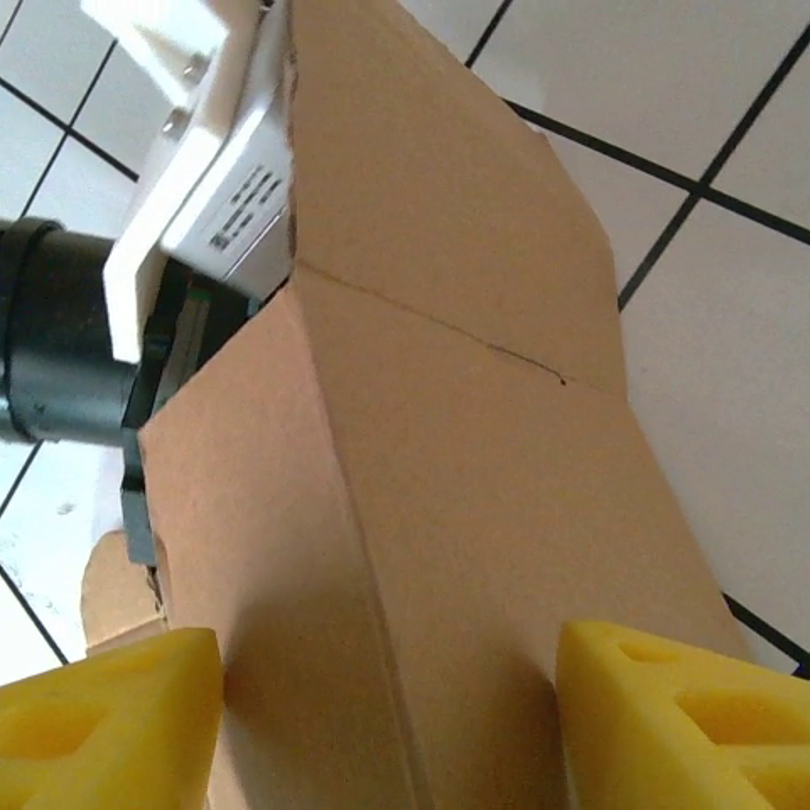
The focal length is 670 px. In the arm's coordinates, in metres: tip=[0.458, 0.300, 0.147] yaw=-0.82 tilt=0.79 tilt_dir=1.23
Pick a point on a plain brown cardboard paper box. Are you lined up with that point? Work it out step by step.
Plain brown cardboard paper box: pixel (407, 480)
Where the gripper would land if it went straight down: (385, 657)
Error right in the picture ≈ 0.005 m
Error up in the picture ≈ 0.024 m
Picture right, in the arm's axes = (cos(yaw), sin(yaw)) = (cos(-0.82), sin(-0.82)) = (0.682, -0.731)
Picture up, in the arm's axes = (-sin(yaw), cos(yaw)) = (0.731, 0.682)
Move = error right · picture right + error up · picture up = 0.005 · (0.682, -0.731) + 0.024 · (0.731, 0.682) = (0.021, 0.013) m
Goal = tip + move = (0.458, 0.300) + (0.021, 0.013) = (0.479, 0.313) m
Distance to move = √(0.021² + 0.013²) = 0.025 m
Lined up (within 0.02 m)? 0.025 ≥ 0.02, so no
